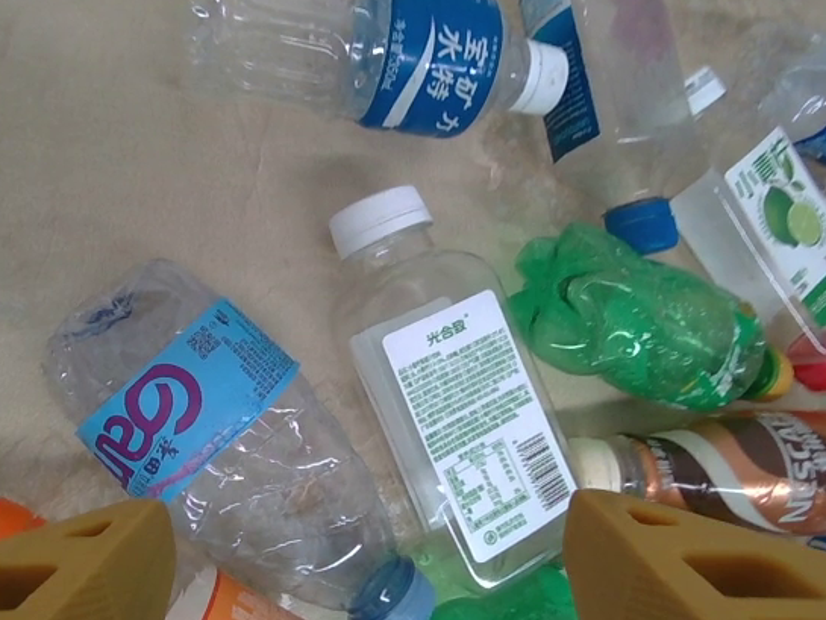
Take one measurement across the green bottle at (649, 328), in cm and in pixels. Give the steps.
Real span ≈ 5.6 cm
Edges: (621, 388), (678, 270)
Apparent span = √((678 − 621)² + (388 − 270)²) = 131 px
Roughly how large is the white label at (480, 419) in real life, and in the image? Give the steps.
Real span ≈ 9.2 cm
Edges: (435, 314), (529, 534)
Apparent span = √((529 − 435)² + (534 − 314)²) = 239 px
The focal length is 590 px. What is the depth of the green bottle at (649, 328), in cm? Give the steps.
Depth = focal length × real span / apparent span = 590 × 5.6 / 131 = 25.2 cm
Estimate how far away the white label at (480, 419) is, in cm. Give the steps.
Depth = focal length × real span / apparent span = 590 × 9.2 / 239 = 22.7 cm
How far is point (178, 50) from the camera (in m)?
0.252
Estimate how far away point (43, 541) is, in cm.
7.6
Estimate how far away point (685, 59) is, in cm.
34.3
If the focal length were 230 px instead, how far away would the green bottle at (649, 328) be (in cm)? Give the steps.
Depth = focal length × real span / apparent span = 230 × 5.6 / 131 = 9.8 cm
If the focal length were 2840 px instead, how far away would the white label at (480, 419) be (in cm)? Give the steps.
Depth = focal length × real span / apparent span = 2840 × 9.2 / 239 = 109.3 cm
